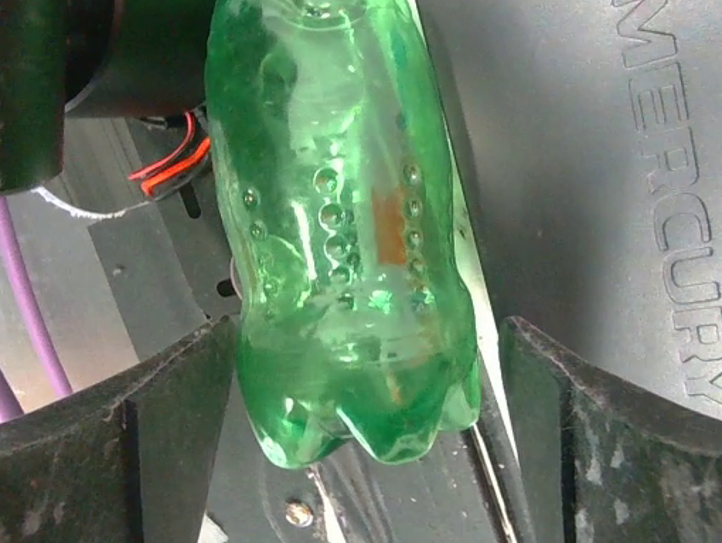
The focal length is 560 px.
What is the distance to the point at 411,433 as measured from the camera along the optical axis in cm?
12.3

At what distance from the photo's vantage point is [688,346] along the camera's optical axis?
136 mm

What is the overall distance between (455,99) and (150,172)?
118 millimetres

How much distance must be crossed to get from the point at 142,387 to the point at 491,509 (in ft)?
0.47

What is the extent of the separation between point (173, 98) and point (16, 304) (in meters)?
0.15

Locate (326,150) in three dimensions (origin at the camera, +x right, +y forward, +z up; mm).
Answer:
(-7, 120, 26)

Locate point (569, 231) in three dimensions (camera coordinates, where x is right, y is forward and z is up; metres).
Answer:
(0.053, 0.139, 0.010)

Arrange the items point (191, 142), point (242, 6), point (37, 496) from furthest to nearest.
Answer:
1. point (191, 142)
2. point (242, 6)
3. point (37, 496)

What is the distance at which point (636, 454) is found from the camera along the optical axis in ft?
0.22

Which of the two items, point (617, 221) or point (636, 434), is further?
point (617, 221)

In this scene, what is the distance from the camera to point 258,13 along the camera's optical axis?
12.0 cm

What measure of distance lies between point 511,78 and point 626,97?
0.089 ft

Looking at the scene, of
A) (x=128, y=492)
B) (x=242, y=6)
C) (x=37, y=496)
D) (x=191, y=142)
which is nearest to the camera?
(x=37, y=496)

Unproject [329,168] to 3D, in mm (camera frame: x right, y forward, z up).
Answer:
(-7, 121, 22)

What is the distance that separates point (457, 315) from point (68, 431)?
3.18 inches

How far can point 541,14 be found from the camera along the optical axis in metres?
0.13

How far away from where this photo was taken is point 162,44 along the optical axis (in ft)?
0.45

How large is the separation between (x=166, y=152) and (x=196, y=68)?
5.1 centimetres

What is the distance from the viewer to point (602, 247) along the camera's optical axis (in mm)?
137

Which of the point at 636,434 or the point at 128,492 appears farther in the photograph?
the point at 128,492

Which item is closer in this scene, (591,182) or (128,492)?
(128,492)

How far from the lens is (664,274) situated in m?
0.13

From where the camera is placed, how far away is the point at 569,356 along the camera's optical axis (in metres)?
0.11
